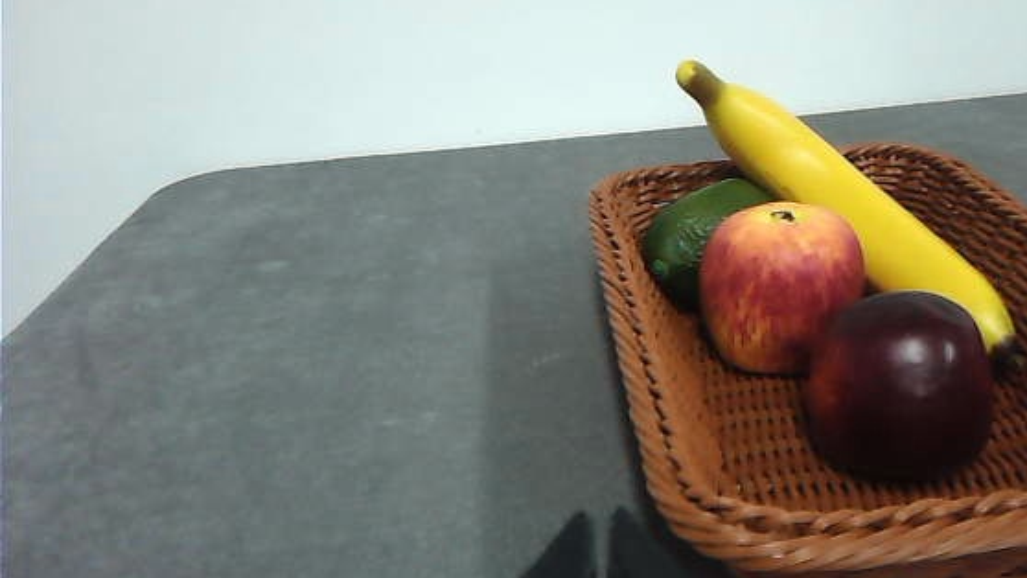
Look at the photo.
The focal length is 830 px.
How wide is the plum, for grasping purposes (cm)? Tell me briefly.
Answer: Something like 6.1 cm.
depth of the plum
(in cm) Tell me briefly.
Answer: Roughly 26.8 cm.
